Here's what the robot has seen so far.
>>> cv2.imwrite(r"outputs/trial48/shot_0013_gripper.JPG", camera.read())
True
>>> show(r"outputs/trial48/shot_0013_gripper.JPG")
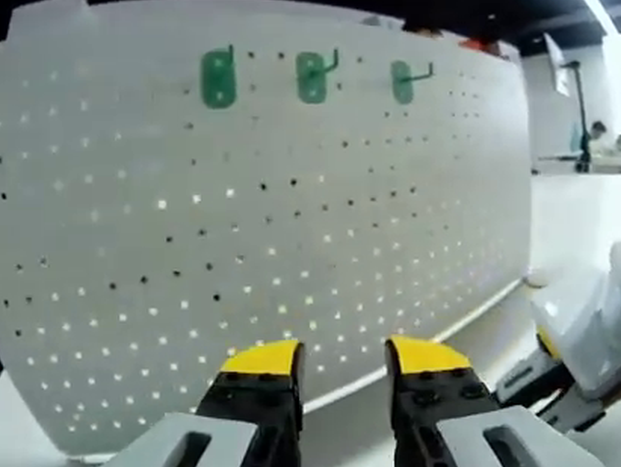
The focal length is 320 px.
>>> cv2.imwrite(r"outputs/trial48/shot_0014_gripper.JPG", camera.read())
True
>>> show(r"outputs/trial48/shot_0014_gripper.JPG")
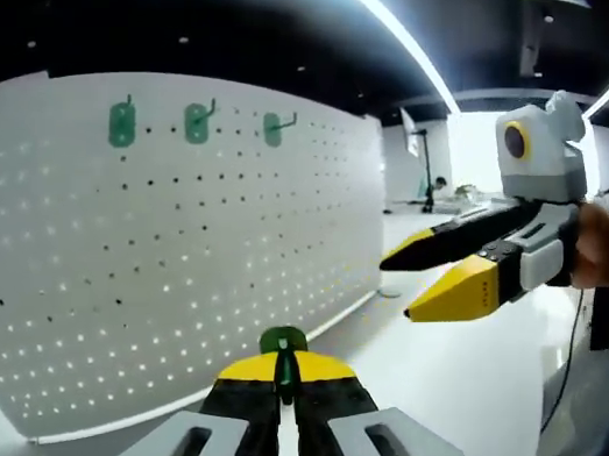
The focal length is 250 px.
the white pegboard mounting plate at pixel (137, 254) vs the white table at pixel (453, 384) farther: The white table
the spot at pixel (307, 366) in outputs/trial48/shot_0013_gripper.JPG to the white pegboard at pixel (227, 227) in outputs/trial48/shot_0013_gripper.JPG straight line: 15 centimetres
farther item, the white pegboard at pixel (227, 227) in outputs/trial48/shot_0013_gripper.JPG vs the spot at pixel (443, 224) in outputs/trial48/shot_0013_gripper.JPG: The spot at pixel (443, 224) in outputs/trial48/shot_0013_gripper.JPG
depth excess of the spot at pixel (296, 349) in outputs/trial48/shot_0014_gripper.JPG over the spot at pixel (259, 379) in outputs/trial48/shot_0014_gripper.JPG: 3 centimetres
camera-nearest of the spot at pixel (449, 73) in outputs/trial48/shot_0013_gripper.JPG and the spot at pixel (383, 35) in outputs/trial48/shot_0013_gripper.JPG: The spot at pixel (383, 35) in outputs/trial48/shot_0013_gripper.JPG
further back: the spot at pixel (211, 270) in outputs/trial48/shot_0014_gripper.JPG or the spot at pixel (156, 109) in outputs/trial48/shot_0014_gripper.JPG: The spot at pixel (211, 270) in outputs/trial48/shot_0014_gripper.JPG
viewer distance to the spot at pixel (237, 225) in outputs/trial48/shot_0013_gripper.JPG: 24 centimetres
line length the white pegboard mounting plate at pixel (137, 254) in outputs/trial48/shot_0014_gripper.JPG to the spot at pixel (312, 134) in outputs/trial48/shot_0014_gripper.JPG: 28 centimetres
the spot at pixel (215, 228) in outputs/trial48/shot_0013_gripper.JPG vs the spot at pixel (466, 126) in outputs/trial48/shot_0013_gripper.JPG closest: The spot at pixel (215, 228) in outputs/trial48/shot_0013_gripper.JPG
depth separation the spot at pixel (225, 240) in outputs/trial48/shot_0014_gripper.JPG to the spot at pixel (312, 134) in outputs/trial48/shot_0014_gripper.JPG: 9 centimetres
